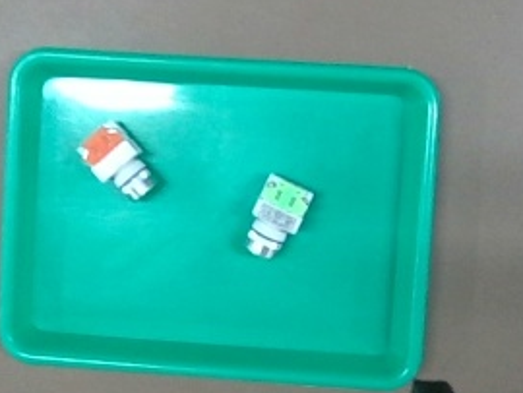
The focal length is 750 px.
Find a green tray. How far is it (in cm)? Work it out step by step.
Position in the image: (150, 285)
Opposite edges: (4, 207), (430, 231)
Size in pixels = sqrt((430 - 4)^2 + (231 - 207)^2) = 427 px
Physical size ≈ 33.5 cm
Depth = focal length * physical size / size in pixels = 750 * 33.5 / 427 = 58.8 cm
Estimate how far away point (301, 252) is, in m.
0.611
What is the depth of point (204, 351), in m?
0.611
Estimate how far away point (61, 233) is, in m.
0.617
